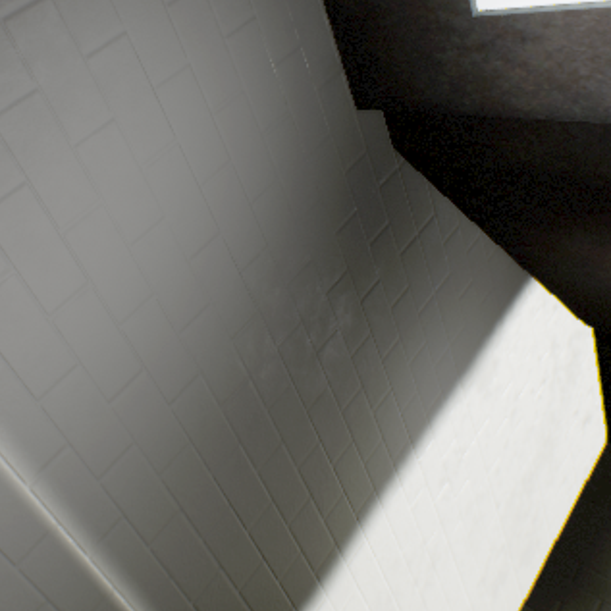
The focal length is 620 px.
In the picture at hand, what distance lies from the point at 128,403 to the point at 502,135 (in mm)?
1689

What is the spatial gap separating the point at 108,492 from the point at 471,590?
3.31m

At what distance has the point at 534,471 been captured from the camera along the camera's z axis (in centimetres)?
513

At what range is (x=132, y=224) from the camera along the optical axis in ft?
6.18

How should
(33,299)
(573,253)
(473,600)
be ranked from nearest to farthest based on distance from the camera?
(33,299)
(573,253)
(473,600)

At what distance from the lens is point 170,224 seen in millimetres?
2000

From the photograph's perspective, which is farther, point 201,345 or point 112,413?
point 201,345

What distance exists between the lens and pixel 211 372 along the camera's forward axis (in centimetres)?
235

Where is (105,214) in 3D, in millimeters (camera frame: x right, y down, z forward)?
(-613, -273, 1797)

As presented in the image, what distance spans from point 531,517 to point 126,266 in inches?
169

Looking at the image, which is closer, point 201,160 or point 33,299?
point 33,299

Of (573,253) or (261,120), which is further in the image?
(573,253)

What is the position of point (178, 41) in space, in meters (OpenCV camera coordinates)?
(-0.40, -0.83, 1.81)

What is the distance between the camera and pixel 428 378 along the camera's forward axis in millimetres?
3612

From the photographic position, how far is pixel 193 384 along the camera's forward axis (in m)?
2.29

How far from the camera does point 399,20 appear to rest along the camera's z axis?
83.5 inches

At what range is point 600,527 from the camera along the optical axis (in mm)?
5802

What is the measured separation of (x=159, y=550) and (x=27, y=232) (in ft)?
4.39

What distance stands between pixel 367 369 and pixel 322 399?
0.32m

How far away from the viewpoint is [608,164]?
2296 millimetres

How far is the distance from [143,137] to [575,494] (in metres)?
5.26

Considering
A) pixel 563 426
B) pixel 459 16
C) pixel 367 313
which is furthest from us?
pixel 563 426

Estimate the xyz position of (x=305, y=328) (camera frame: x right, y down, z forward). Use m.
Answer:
(-0.02, 0.08, 2.70)
